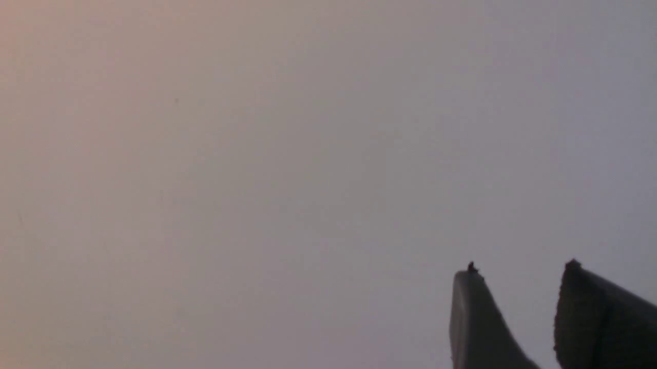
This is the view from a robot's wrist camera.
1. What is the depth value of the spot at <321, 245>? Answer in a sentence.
The spot at <321, 245> has a depth from the camera of 567mm.
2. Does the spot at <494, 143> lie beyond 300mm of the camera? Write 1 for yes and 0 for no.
1
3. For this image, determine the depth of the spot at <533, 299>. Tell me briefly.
The depth of the spot at <533, 299> is 538mm.
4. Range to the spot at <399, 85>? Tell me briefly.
Measured from the camera, the spot at <399, 85> is 539mm away.
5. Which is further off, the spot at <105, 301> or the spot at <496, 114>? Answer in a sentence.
Of the spot at <105, 301> and the spot at <496, 114>, the more distant from the viewpoint is the spot at <105, 301>.
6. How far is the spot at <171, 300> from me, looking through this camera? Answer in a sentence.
In this image, the depth of the spot at <171, 300> is roughly 598mm.
